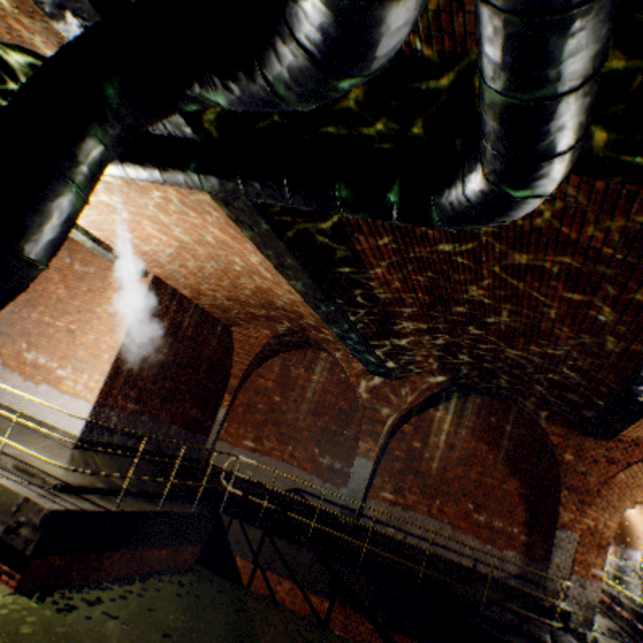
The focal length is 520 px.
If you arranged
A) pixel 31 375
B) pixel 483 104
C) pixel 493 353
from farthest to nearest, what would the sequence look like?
pixel 31 375 > pixel 493 353 > pixel 483 104

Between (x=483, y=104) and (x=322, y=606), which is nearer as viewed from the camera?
(x=483, y=104)

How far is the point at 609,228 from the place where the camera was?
174 inches

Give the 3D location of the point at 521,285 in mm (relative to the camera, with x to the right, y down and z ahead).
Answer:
(2487, -450, 6351)

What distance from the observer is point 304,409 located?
14.8 m

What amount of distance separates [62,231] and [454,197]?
8.78 feet

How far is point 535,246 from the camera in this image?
17.5ft

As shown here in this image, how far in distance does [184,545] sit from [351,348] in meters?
5.52

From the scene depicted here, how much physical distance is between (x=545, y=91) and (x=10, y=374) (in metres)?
12.7

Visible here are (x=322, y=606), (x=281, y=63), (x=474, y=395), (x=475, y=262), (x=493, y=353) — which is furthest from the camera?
(x=474, y=395)

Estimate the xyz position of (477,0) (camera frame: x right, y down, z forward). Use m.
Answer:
(0.73, -1.49, 2.38)

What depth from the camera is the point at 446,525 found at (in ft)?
41.3

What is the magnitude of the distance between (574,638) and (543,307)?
836 cm

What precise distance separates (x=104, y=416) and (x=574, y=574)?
430 inches

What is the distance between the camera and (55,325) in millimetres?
12013

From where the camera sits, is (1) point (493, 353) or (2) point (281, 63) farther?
(1) point (493, 353)

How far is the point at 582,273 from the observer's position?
5355 millimetres

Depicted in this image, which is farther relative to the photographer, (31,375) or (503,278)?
(31,375)

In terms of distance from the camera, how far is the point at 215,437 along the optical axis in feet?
49.8

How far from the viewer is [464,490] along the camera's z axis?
12727 millimetres

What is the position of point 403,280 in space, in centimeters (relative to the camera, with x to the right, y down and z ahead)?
(119, -59, 744)

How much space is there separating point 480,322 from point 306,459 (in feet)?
25.4

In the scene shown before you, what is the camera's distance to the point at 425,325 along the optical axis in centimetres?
915
